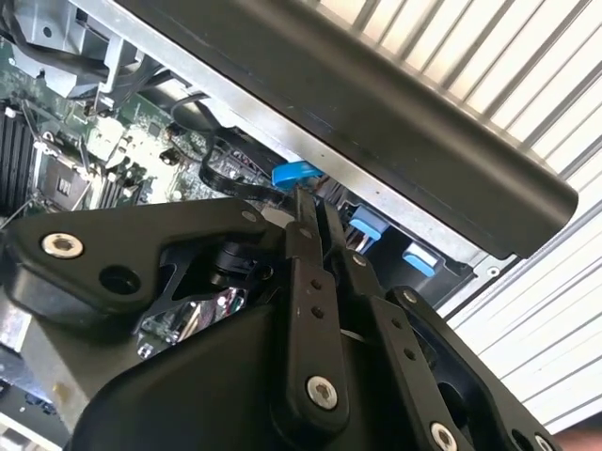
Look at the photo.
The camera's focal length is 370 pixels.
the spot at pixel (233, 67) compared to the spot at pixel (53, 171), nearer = the spot at pixel (233, 67)
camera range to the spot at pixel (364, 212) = 7.1 inches
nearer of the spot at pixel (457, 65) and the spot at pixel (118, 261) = the spot at pixel (118, 261)
